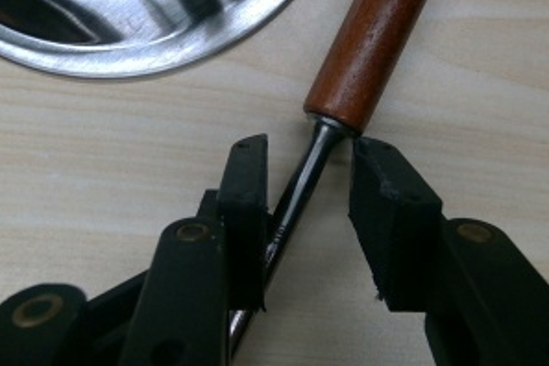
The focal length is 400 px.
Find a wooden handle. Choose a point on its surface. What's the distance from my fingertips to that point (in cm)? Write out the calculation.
Where the fingertips would meet: at (306, 174), depth ≈ 11.2 cm
Wooden handle: at (363, 54), depth ≈ 9.4 cm
Forward = object depth − fingertip depth = 9.4 − 11.2 = -1.8 cm
Right of the fingertips ≈ 1.2 cm
Down from the fingertips ≈ -3.0 cm
Total distance = √(forward² + right² + down²) = √((-1.8)² + 1.2² + (-3.0)²) = 3.7 cm
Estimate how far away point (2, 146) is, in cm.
12.2
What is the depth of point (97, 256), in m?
0.120
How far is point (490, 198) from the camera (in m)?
0.121
